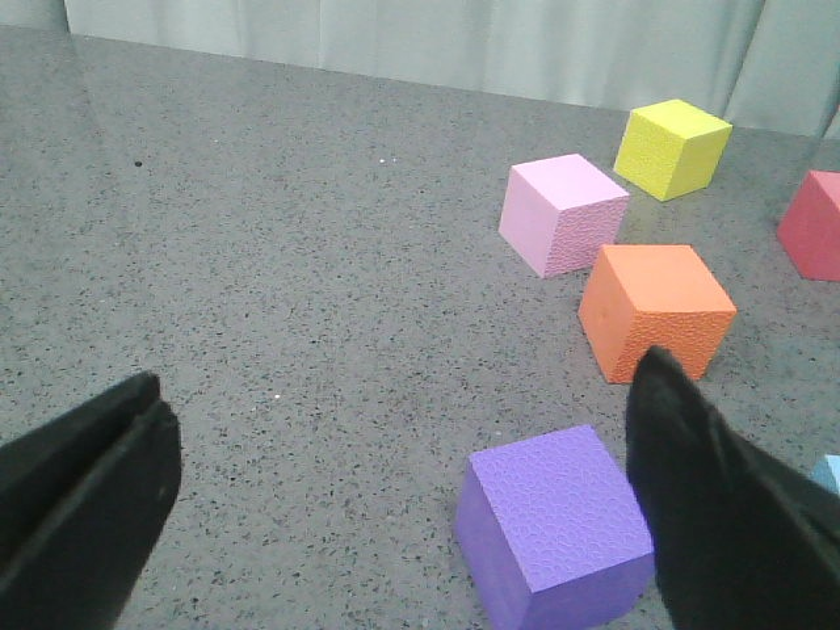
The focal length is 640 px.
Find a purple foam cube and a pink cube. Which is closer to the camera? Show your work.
Purple foam cube: pixel (553, 534), depth: about 24.7 cm
Pink cube: pixel (565, 206), depth: about 42.9 cm
Compare the depths: 24.7 < 42.9
Closer to the camera: purple foam cube
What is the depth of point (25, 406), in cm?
34.3
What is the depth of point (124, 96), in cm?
62.9
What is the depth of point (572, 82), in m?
0.698
